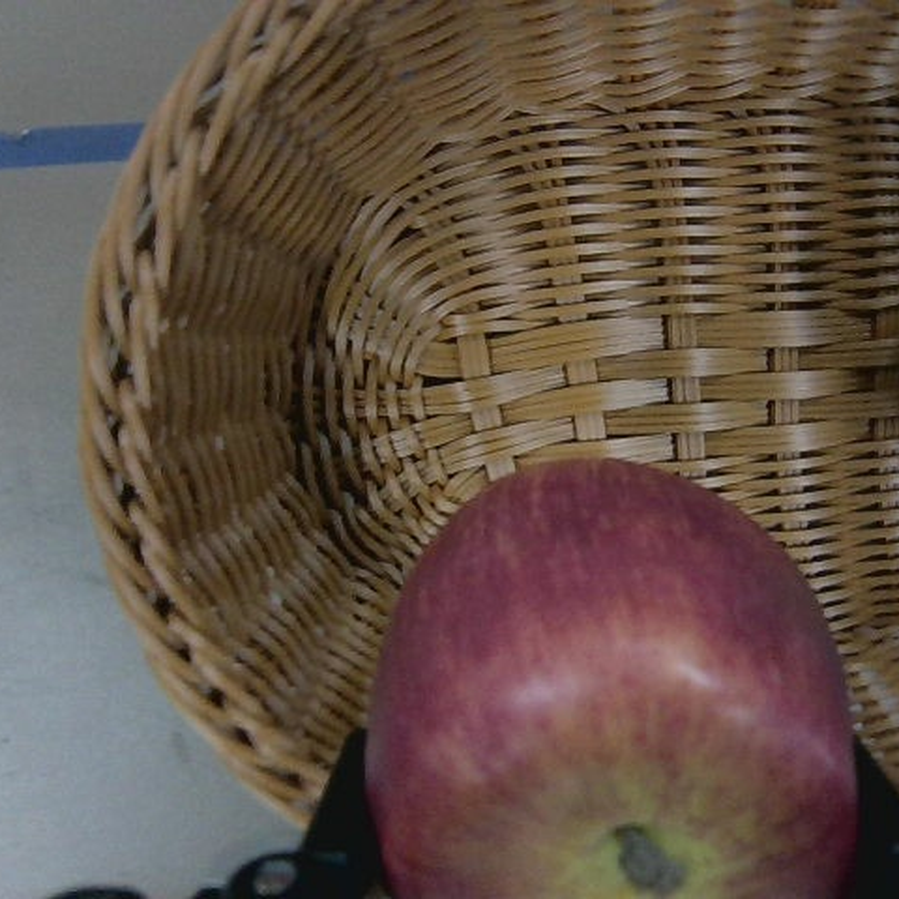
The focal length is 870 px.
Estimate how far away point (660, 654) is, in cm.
11.5
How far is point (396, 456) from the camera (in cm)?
25.7
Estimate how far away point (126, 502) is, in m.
0.194
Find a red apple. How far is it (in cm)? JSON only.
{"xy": [607, 716], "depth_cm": 11.4}
